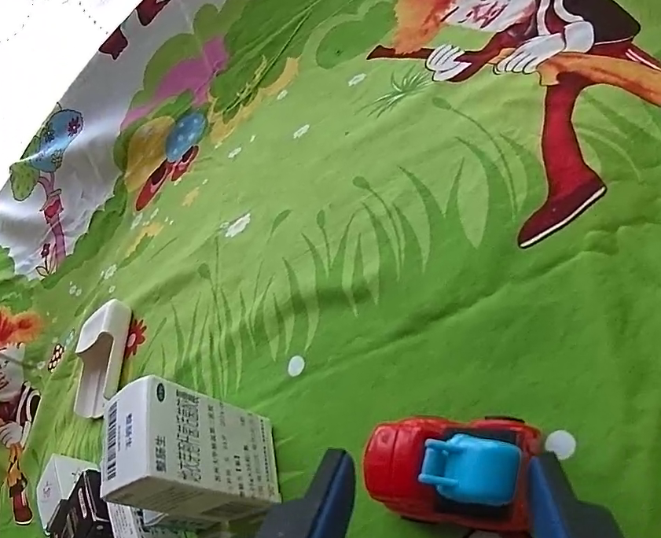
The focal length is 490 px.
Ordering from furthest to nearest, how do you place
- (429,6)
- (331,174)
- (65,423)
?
(65,423) > (429,6) > (331,174)

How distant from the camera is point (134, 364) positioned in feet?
1.079

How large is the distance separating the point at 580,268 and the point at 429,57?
0.593 feet

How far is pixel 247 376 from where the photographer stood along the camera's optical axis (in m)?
0.238

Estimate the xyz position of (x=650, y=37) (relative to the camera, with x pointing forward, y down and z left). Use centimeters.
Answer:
(18.0, -12.2, -14.6)

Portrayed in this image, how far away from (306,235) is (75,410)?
248mm

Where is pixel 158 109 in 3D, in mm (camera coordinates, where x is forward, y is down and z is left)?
(464, -166, 184)

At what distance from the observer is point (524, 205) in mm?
180

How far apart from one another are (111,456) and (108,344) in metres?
0.197

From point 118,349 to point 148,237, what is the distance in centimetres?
11.9

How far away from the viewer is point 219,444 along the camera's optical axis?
17.9 cm

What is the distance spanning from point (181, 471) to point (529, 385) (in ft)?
0.411

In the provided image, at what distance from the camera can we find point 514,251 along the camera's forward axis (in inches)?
6.82

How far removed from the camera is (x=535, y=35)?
0.745 feet

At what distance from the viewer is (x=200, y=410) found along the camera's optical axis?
0.181 m

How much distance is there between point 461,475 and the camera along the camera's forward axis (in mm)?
107

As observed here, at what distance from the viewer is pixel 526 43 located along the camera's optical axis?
228 mm

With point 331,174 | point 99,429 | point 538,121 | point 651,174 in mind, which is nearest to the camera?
point 651,174

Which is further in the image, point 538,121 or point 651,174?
point 538,121

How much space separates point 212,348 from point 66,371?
260mm

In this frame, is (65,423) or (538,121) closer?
(538,121)

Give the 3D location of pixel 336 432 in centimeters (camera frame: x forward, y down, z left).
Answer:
(18.8, 6.5, -0.1)

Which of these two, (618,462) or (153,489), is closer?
(618,462)
